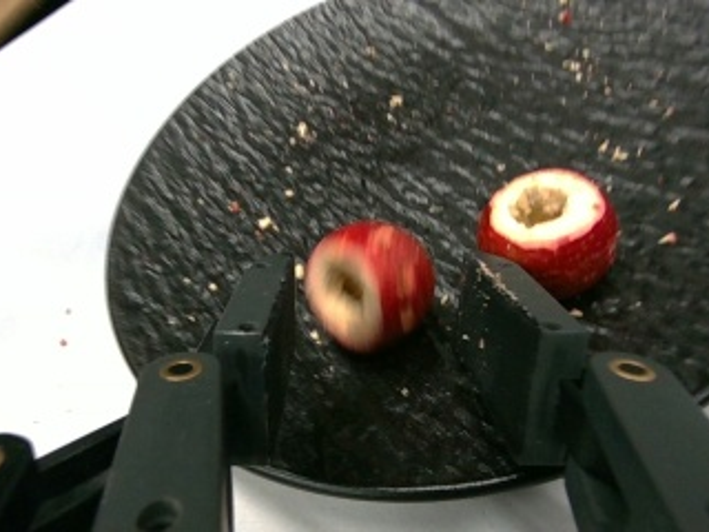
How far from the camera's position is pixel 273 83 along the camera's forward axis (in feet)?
0.669

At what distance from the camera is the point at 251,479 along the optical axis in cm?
12.6

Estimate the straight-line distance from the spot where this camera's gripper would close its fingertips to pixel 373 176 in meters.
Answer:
0.064

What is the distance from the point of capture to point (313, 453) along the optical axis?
103 mm

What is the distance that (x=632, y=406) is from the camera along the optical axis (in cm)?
6.1

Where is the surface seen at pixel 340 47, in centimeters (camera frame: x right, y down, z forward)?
(-0.6, -9.3, 20.4)

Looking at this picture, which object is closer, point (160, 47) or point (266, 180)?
point (266, 180)

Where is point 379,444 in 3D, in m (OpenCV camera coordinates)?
(0.005, 0.037, 0.101)

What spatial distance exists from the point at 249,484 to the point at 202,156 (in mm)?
124

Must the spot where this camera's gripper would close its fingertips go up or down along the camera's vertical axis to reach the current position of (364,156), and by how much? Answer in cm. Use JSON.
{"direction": "up", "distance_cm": 4.7}

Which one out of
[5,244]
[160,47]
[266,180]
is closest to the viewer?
[266,180]

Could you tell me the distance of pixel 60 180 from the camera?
24.6 cm

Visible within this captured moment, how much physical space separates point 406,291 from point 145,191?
0.412ft

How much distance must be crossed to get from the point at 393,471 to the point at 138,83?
27.8 centimetres

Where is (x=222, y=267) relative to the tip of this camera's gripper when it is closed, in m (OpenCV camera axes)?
(-0.049, -0.008, 0.044)

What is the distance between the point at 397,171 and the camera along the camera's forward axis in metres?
0.162

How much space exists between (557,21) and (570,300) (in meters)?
0.112

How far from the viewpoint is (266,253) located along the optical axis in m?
0.156

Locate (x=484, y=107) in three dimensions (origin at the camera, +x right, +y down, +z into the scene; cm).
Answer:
(4.4, -5.4, 16.5)

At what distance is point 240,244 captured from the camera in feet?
0.529

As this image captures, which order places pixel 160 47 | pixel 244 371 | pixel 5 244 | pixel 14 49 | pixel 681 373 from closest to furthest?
pixel 244 371, pixel 681 373, pixel 5 244, pixel 160 47, pixel 14 49

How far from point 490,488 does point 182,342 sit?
90 mm

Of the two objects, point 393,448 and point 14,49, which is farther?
point 14,49

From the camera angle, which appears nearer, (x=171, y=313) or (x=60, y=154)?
(x=171, y=313)

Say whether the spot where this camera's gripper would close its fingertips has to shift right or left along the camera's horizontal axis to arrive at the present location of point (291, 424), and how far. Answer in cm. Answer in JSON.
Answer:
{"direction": "left", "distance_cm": 2.1}

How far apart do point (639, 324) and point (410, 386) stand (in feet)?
0.163

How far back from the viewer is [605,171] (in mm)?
133
